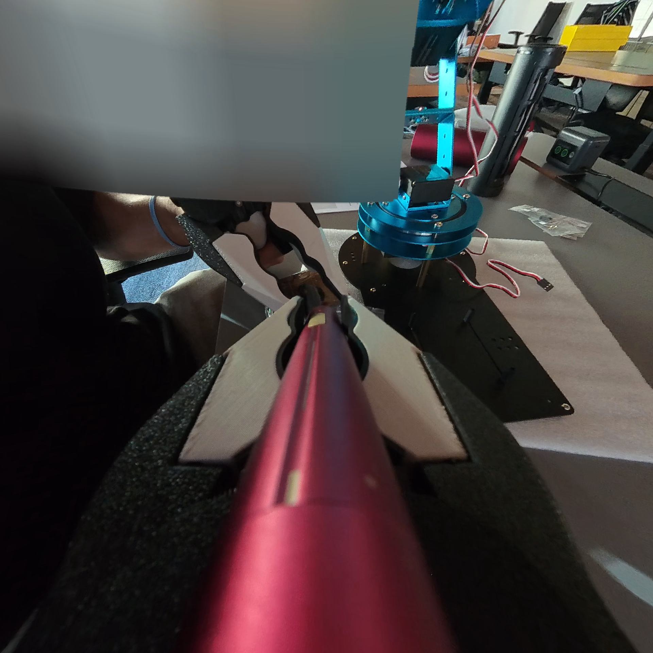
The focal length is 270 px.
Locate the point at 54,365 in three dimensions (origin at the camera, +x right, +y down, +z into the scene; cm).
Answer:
(-23.4, 3.3, 23.6)

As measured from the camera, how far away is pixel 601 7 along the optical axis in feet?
10.76

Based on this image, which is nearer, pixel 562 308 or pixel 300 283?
pixel 300 283

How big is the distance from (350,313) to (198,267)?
155.5cm

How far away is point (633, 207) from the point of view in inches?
17.39

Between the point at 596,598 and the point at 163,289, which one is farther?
the point at 163,289

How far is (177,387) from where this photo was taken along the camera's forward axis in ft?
1.06

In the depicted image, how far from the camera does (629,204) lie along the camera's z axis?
44.7 centimetres

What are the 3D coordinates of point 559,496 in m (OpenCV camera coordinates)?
(0.151, 0.110, 0.178)

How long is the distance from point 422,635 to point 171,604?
0.118 feet

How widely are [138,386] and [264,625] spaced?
0.33m

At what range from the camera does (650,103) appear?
1.67m

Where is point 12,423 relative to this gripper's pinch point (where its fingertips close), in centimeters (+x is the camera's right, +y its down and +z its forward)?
(-22.6, 8.5, 4.5)

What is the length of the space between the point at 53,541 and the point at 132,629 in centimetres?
28.1

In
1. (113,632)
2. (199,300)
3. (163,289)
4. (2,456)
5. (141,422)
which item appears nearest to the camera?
(113,632)

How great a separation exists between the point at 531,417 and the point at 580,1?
20.819 feet

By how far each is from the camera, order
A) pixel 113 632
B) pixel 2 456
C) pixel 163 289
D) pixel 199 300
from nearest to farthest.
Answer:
1. pixel 113 632
2. pixel 2 456
3. pixel 199 300
4. pixel 163 289

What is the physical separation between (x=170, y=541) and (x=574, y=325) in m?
0.35

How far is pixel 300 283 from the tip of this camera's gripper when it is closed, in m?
0.09

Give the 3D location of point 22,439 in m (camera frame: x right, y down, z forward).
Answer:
(-0.223, 0.084, 0.202)

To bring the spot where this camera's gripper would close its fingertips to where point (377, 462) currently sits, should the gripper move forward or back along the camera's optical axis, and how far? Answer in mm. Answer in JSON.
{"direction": "back", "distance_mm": 102}

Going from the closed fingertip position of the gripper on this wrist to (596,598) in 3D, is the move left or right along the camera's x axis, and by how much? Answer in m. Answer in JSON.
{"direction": "right", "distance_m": 0.044}

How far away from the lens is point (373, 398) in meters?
0.08

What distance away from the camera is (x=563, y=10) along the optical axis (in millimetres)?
3724

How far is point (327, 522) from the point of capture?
1.53 inches

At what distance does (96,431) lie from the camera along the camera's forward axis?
25.0 cm
